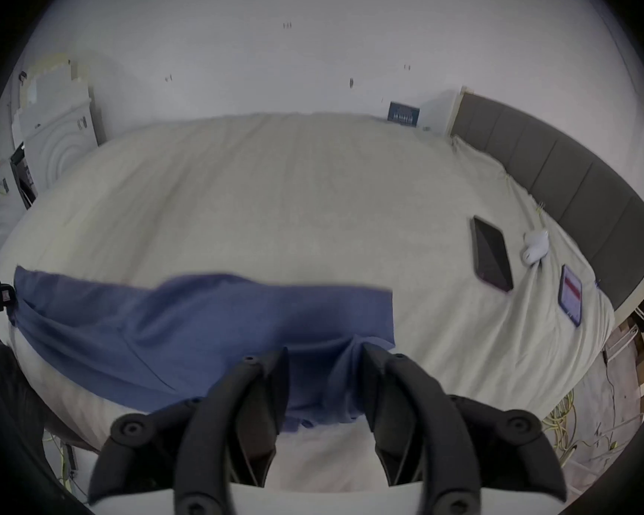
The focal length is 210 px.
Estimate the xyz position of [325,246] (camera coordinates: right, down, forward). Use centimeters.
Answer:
(0.4, -1.4, 26.3)

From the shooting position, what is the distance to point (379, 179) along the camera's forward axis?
39.4cm

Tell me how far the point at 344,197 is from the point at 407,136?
572mm

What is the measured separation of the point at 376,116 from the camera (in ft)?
3.086

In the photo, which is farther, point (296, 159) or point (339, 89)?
point (339, 89)

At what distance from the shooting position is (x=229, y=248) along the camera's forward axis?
24.5 centimetres

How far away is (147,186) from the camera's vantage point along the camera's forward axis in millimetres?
324

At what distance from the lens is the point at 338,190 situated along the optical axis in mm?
349

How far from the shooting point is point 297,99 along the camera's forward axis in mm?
864

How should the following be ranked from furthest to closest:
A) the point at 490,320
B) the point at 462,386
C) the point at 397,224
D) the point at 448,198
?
the point at 448,198
the point at 397,224
the point at 490,320
the point at 462,386

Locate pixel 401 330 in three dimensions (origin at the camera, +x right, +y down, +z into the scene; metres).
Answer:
(0.080, 0.074, 0.196)

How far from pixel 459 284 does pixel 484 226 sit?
19.2 centimetres

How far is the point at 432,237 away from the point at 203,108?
1.227 m

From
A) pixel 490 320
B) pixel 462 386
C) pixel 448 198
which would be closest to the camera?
pixel 462 386

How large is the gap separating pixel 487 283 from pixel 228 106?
4.088 ft

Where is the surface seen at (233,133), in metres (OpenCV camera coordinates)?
(-0.275, -0.382, 0.545)

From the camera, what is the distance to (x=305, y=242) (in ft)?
0.867

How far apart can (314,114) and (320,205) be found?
0.775m

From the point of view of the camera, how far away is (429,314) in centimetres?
21.1

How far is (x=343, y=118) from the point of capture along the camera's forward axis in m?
0.795

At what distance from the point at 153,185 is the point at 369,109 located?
3.415ft

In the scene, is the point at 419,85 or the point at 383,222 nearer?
the point at 383,222

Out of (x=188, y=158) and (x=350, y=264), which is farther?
(x=188, y=158)
